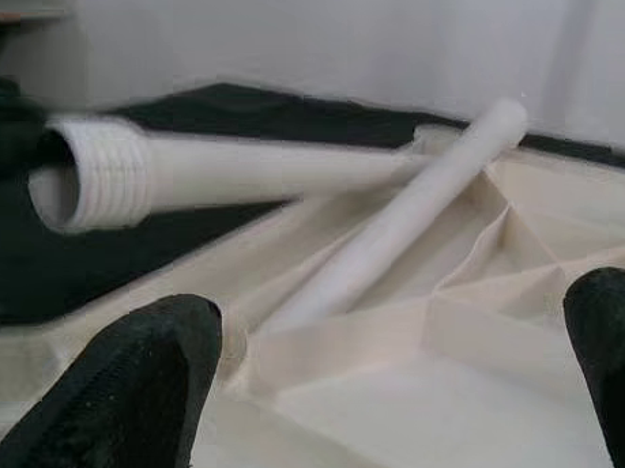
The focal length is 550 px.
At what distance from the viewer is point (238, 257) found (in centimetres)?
28.9

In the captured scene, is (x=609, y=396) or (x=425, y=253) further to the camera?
(x=425, y=253)

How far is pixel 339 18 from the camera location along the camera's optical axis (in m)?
0.80

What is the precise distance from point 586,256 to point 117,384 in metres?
0.32

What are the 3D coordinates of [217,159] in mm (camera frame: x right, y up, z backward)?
(-45, 35, -266)

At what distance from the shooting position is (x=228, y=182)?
0.893ft

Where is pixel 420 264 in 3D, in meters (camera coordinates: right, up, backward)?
(0.064, -0.018, -0.323)

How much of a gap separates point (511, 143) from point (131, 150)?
0.29 metres

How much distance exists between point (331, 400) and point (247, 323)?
1.93 inches

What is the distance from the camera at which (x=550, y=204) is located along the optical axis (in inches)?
15.43

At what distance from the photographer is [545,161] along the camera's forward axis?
0.42m

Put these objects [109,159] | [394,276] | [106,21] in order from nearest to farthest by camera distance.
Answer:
[109,159] < [394,276] < [106,21]

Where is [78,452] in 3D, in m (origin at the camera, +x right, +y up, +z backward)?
(-0.025, -0.024, -0.061)

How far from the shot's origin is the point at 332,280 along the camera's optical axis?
10.07 inches

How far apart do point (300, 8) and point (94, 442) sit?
0.82 metres

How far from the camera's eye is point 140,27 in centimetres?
89.0

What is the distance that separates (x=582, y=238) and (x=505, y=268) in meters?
0.06

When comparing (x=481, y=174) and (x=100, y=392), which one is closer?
(x=100, y=392)

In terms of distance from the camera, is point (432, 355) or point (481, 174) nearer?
point (432, 355)

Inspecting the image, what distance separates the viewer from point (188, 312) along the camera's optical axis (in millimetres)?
91

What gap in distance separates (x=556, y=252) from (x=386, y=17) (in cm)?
55.1

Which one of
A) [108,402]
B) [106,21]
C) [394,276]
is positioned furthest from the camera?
[106,21]

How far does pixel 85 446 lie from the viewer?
62mm
